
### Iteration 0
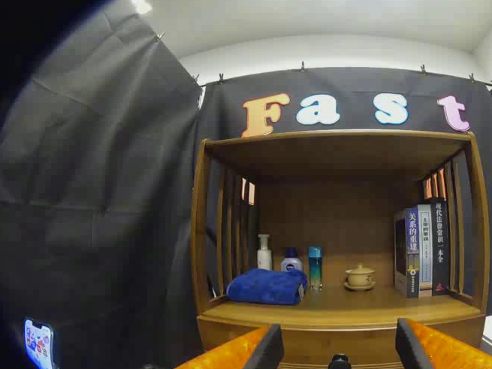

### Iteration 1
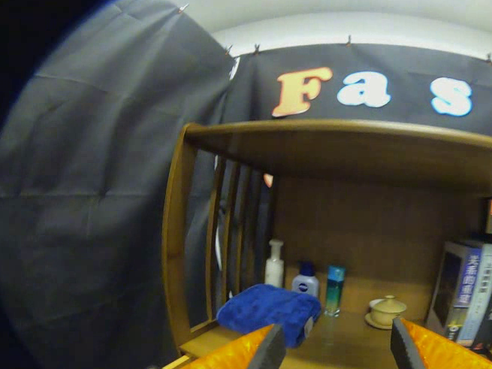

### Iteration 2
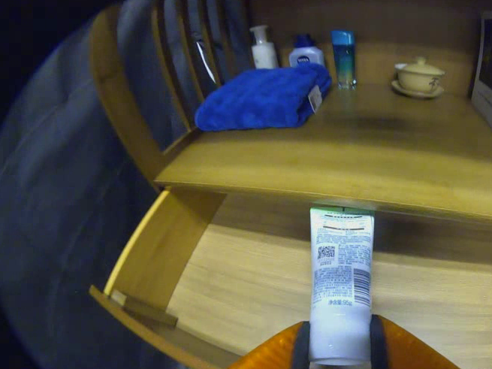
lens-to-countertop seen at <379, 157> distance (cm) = 21.9
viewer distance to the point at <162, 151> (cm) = 34.7
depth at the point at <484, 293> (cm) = 14.5
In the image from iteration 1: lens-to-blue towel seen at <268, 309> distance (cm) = 42.9
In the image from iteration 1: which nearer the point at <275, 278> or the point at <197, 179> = point at <275, 278>
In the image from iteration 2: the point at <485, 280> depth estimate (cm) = 15.6
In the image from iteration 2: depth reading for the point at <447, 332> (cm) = 14.0
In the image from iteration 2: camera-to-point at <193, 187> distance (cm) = 28.6
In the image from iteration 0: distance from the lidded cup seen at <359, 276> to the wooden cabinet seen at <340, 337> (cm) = 30.4
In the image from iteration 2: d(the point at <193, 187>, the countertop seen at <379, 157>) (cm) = 20.5
